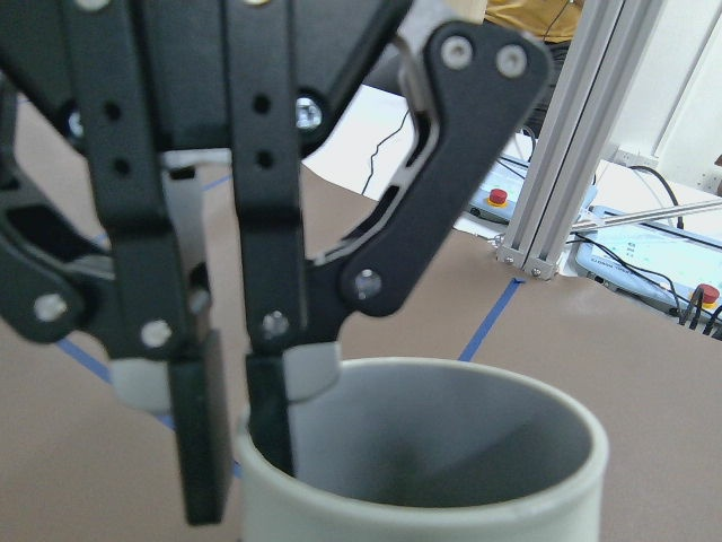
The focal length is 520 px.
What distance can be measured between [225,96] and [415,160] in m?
0.037

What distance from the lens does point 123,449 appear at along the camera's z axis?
0.372m

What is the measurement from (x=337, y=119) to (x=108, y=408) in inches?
14.99

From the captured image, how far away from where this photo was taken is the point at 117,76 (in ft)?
0.280

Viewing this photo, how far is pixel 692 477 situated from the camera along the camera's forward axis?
409 mm

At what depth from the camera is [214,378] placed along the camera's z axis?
110mm

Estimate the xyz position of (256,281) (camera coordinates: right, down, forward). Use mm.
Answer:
(-20, 2, 100)

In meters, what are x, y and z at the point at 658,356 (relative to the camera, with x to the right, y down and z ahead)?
(0.294, 0.086, 0.517)

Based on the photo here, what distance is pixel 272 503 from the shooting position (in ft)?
0.324

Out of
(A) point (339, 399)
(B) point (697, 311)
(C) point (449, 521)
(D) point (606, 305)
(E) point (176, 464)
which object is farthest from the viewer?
(B) point (697, 311)

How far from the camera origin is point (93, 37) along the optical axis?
8.3 cm

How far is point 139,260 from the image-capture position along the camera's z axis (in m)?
0.095

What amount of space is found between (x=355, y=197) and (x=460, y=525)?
633 millimetres

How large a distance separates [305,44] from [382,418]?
112mm

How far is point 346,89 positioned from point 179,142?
31mm

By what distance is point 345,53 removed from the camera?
0.091 m

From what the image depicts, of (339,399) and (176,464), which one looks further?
(176,464)

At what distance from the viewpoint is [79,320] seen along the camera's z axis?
0.097m

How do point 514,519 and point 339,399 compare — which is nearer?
point 514,519

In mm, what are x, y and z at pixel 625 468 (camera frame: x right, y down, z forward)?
(207, 156, 409)

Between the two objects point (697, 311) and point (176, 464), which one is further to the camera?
point (697, 311)

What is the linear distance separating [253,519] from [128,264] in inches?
2.26

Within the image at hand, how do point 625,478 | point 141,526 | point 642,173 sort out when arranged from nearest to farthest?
1. point 141,526
2. point 625,478
3. point 642,173
